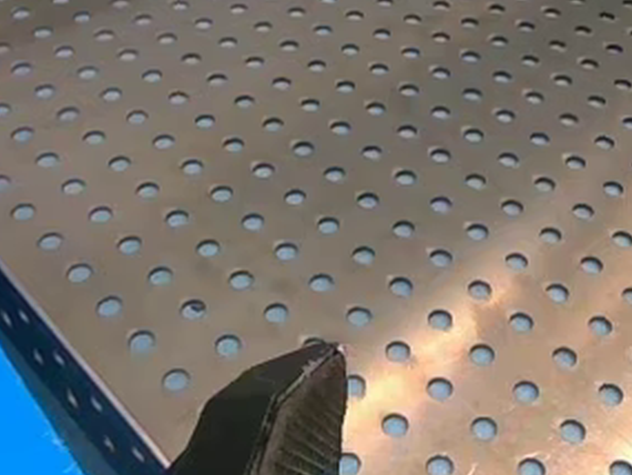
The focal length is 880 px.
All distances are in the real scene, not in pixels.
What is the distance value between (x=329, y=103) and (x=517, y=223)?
0.251ft

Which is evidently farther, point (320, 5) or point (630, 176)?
point (320, 5)

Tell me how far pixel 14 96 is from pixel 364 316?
0.450 feet

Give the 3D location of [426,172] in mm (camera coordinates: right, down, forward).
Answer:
(34, -20, 261)

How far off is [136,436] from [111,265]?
3.34 inches

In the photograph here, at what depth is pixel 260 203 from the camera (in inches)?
10.03

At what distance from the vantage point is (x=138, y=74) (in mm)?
295

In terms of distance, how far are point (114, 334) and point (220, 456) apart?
5.92 inches

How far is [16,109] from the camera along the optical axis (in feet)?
0.93

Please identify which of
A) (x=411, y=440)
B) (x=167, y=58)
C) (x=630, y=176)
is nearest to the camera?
(x=411, y=440)

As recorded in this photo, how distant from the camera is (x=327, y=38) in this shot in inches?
12.13

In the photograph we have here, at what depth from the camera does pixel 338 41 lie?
0.31 metres

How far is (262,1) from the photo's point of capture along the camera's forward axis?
324mm

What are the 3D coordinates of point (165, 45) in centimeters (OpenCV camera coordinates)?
(-5.0, -6.5, 30.6)

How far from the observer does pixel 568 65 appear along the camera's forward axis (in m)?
0.30

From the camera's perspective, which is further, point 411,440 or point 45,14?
point 45,14

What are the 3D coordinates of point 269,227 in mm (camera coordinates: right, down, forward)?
(-12, -3, 248)

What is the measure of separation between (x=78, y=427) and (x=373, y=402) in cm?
6.7

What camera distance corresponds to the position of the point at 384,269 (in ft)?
0.78

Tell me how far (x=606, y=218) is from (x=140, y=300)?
0.13m

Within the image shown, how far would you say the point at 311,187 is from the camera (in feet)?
0.85

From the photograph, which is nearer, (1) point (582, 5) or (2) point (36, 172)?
(2) point (36, 172)

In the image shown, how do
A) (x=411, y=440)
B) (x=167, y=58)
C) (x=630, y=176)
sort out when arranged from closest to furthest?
(x=411, y=440), (x=630, y=176), (x=167, y=58)
